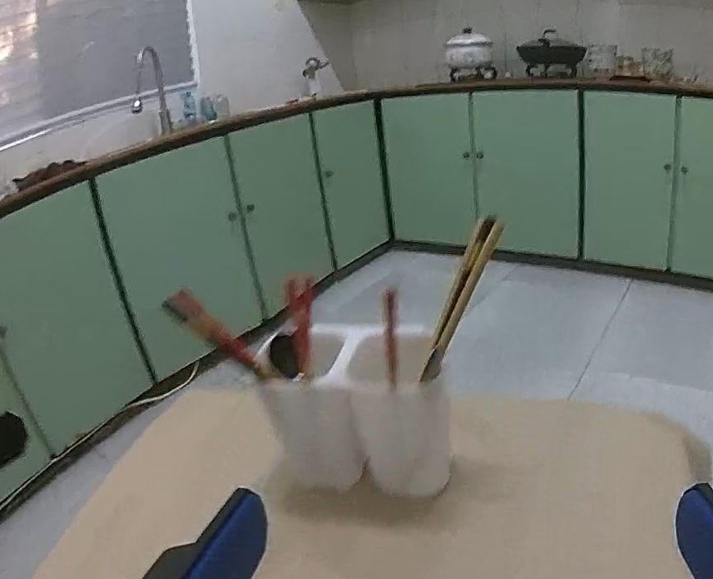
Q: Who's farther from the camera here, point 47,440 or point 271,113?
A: point 271,113
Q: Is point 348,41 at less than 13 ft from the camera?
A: yes
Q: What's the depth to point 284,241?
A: about 6.3 ft
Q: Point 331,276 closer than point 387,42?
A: yes
